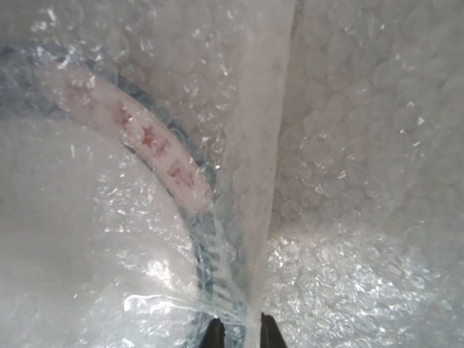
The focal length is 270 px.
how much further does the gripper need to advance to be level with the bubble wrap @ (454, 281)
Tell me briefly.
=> 3 centimeters along the approach axis.
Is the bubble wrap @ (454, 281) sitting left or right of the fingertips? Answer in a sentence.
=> For the bubble wrap @ (454, 281), it's right.
